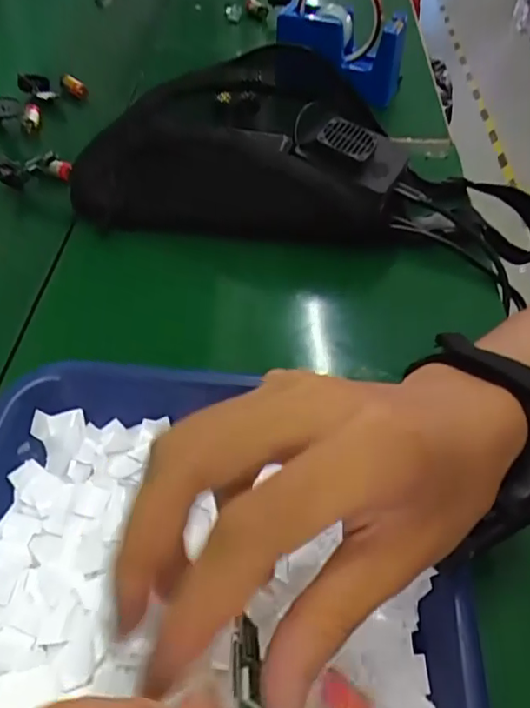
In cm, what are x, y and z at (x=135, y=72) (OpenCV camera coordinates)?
(-21.2, -46.1, 90.2)

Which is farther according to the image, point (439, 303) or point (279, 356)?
point (279, 356)

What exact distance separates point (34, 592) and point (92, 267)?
325 mm

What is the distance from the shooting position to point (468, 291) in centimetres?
48.1

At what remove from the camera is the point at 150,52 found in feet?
2.675

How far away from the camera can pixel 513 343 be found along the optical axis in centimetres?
31.8

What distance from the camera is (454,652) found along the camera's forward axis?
23.1 cm

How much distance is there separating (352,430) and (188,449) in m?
0.044

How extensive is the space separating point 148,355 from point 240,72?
30.0cm

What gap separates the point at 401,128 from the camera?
0.807 meters

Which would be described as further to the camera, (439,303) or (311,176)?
(439,303)

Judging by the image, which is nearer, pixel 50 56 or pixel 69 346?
pixel 69 346

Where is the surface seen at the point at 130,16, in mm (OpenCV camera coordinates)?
(-193, -486, 793)

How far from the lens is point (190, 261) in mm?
488

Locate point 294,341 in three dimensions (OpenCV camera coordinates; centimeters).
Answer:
(3.0, -1.3, 56.3)

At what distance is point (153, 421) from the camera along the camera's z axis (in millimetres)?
325

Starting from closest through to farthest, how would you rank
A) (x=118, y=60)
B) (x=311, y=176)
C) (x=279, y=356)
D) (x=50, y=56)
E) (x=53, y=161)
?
(x=311, y=176) < (x=53, y=161) < (x=279, y=356) < (x=118, y=60) < (x=50, y=56)

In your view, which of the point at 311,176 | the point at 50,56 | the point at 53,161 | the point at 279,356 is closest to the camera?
the point at 311,176

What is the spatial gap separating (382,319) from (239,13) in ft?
1.537

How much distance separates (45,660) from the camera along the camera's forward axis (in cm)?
24.5

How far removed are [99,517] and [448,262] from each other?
0.323m

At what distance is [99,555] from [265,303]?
0.301 m

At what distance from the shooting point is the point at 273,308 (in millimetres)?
528
